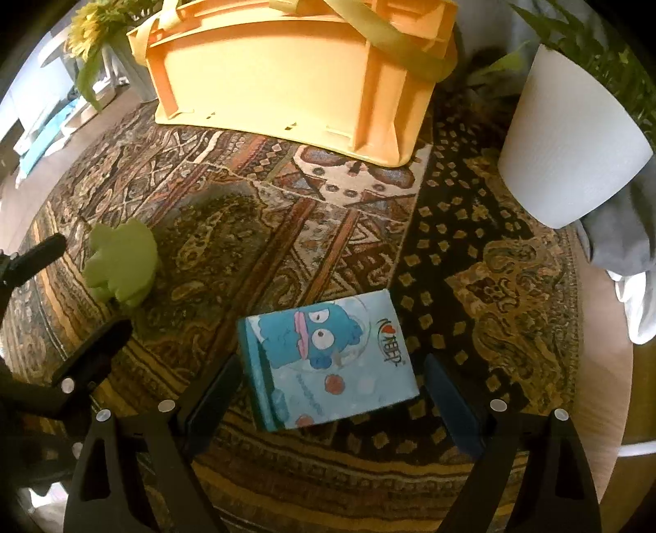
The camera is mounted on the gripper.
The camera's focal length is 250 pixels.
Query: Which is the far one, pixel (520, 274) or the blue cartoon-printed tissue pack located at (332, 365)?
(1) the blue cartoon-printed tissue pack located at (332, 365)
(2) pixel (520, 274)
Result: 2
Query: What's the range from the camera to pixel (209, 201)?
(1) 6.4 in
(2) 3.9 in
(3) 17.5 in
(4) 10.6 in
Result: 1
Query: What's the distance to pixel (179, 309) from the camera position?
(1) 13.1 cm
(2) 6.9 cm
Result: 1
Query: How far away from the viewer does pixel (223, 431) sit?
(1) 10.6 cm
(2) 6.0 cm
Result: 1
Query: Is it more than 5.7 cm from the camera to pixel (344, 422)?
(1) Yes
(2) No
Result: 1
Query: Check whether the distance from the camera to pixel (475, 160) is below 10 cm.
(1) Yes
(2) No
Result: 2
